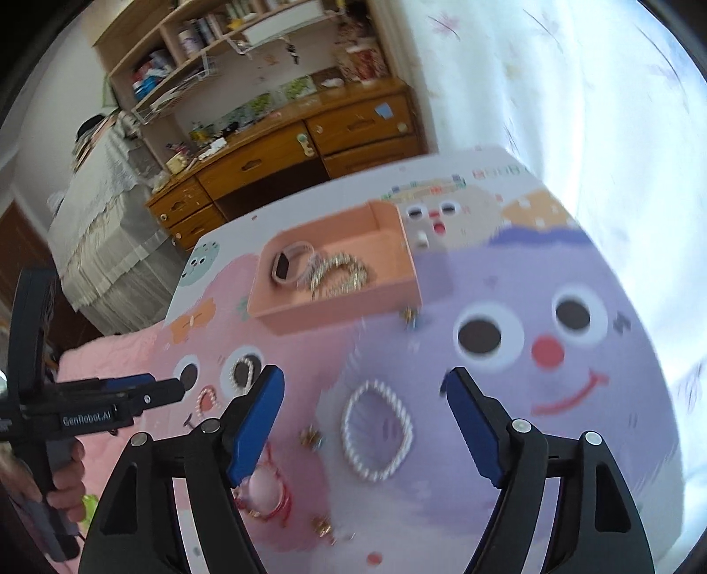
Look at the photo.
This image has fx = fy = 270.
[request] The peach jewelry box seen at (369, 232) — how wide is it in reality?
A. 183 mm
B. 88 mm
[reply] A
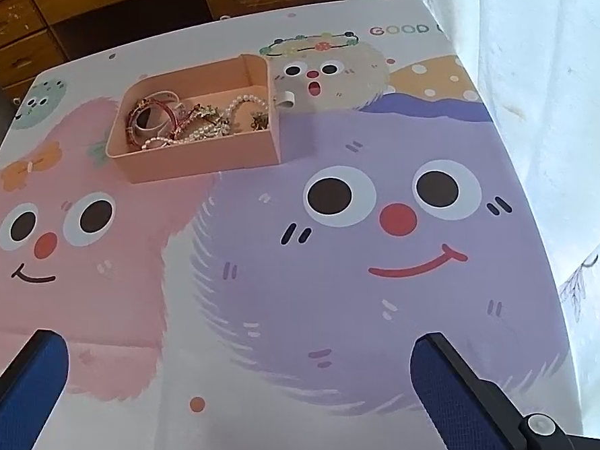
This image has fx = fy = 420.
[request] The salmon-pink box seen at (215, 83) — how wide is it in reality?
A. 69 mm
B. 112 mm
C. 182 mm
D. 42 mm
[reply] C
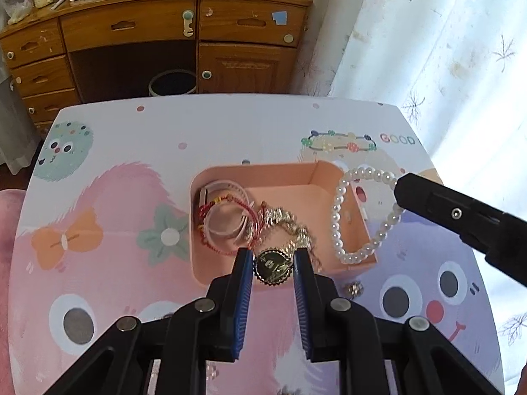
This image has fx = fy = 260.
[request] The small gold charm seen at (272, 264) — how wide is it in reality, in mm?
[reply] 18 mm
